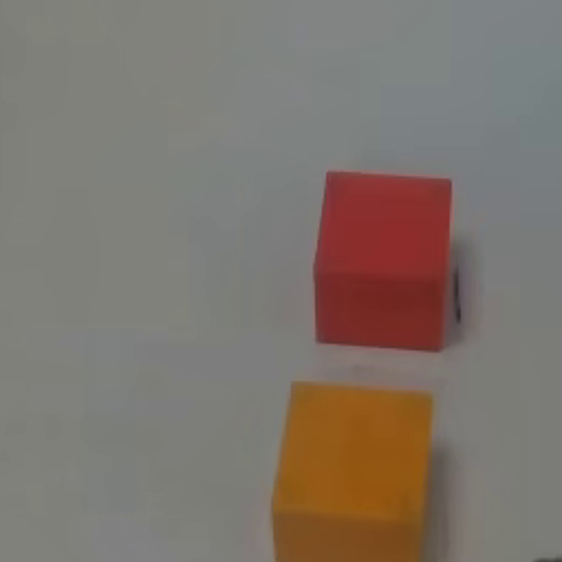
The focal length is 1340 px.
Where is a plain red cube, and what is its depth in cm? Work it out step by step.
Position in the image: (384, 239)
Endpoints: (378, 347), (388, 175)
Size in the image = √((388 - 378)² + (347 - 175)²) = 172 px
Actual size ≈ 5.5 cm
Depth = focal length · actual size / size in the image = 1340 · 5.5 / 172 = 42.8 cm
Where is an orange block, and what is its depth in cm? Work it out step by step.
Position in the image: (353, 468)
Endpoints: (278, 475), (425, 488)
Size in the image = √((425 - 278)² + (488 - 475)²) = 148 px
Actual size ≈ 4.0 cm
Depth = focal length · actual size / size in the image = 1340 · 4.0 / 148 = 36.2 cm
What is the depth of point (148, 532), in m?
0.39
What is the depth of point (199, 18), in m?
0.53
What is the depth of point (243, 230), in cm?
46.2
